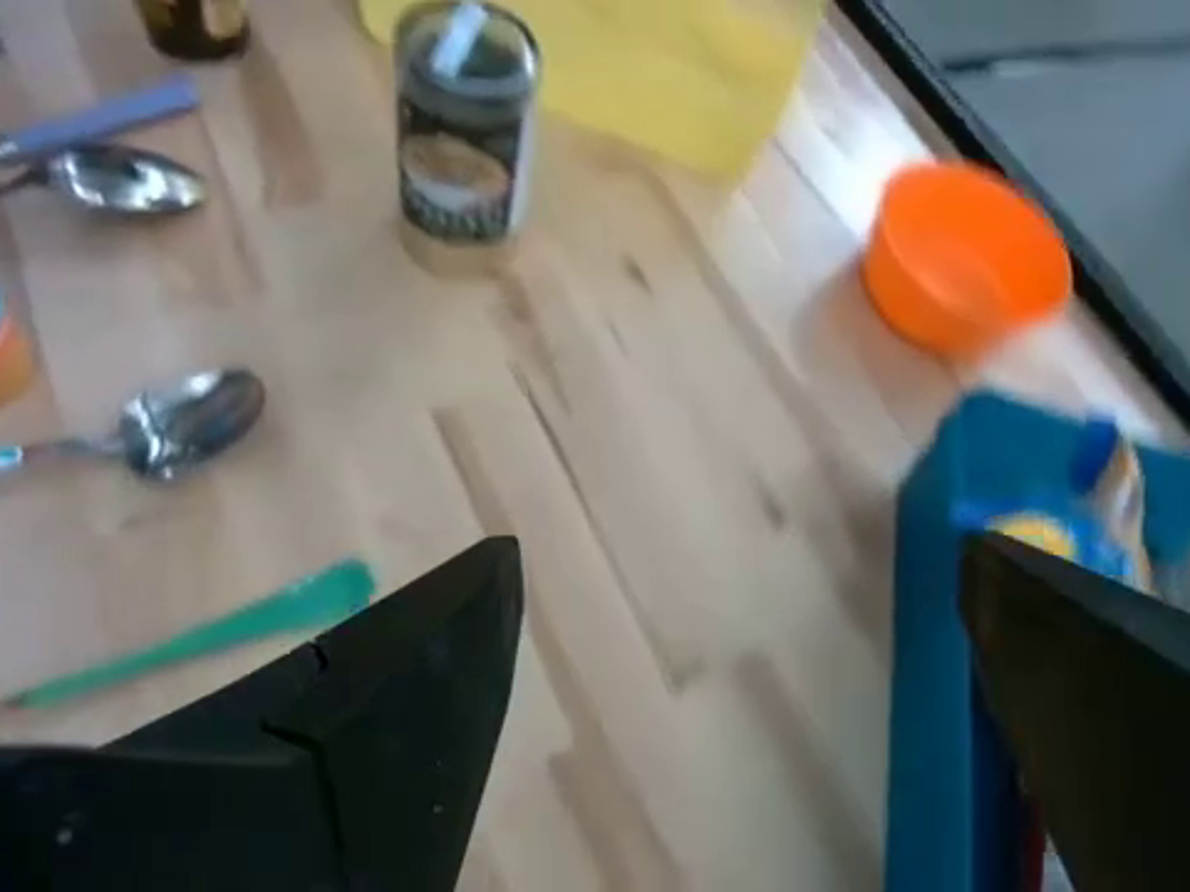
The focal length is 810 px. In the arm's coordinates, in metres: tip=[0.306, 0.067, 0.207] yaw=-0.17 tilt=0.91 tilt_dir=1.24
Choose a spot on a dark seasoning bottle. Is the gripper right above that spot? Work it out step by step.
Dark seasoning bottle: pixel (209, 40)
Where the gripper would land: (588, 796)
Gap right in the image ≈ -0.218 m
Gap up in the image ≈ 0.341 m
Image right, in the arm's axes = (cos(yaw), sin(yaw)) = (cos(-0.17), sin(-0.17)) = (0.986, -0.169)
Image up, in the arm's axes = (-sin(yaw), cos(yaw)) = (0.169, 0.986)
Move = gap right * image right + gap up * image up = -0.218 * (0.986, -0.169) + 0.341 * (0.169, 0.986) = (-0.157, 0.373) m
Goal = tip + move = (0.306, 0.067) + (-0.157, 0.373) = (0.149, 0.440) m
Distance to move = sqrt((-0.157)^2 + 0.373^2) = 0.405 m
Lined up (within 0.02 m)? 0.405 >= 0.02, so no
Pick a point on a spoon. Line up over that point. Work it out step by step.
Spoon: pixel (117, 177)
Where the gripper would land: (588, 796)
Gap right in the image ≈ -0.227 m
Gap up in the image ≈ 0.242 m
Image right, in the arm's axes = (cos(yaw), sin(yaw)) = (cos(-0.17), sin(-0.17)) = (0.986, -0.169)
Image up, in the arm's axes = (-sin(yaw), cos(yaw)) = (0.169, 0.986)
Move = gap right * image right + gap up * image up = -0.227 * (0.986, -0.169) + 0.242 * (0.169, 0.986) = (-0.183, 0.277) m
Goal = tip + move = (0.306, 0.067) + (-0.183, 0.277) = (0.123, 0.344) m
Distance to move = sqrt((-0.183)^2 + 0.277^2) = 0.332 m
Lined up before moving (within 0.02 m)? 0.332 >= 0.02, so no
